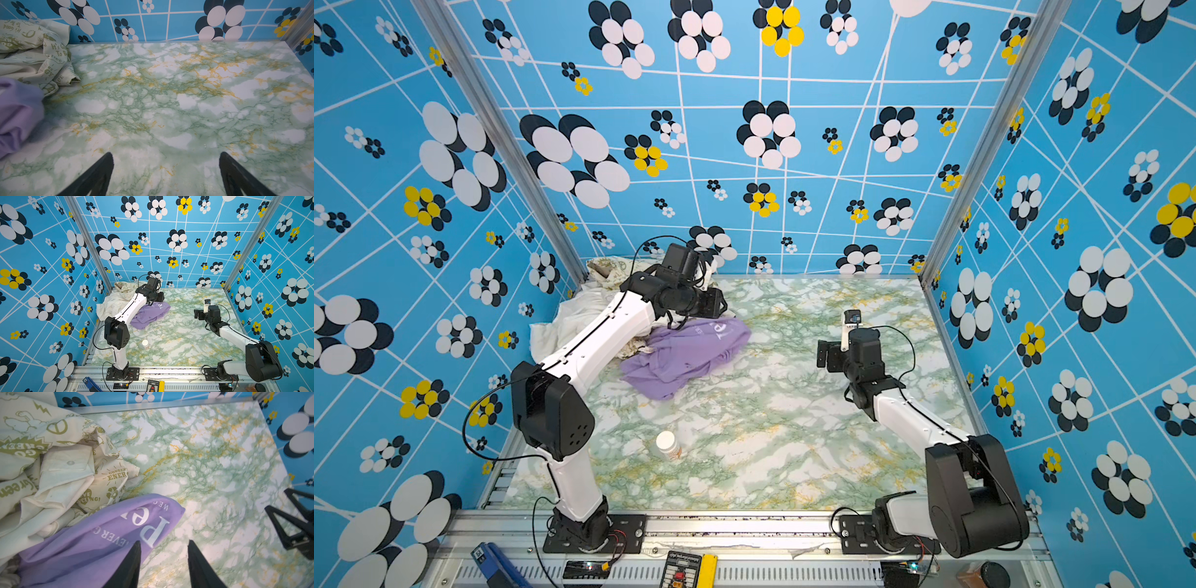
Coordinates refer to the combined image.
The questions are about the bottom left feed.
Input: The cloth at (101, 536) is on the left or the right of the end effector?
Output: Left.
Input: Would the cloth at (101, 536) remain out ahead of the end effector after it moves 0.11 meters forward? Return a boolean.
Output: False
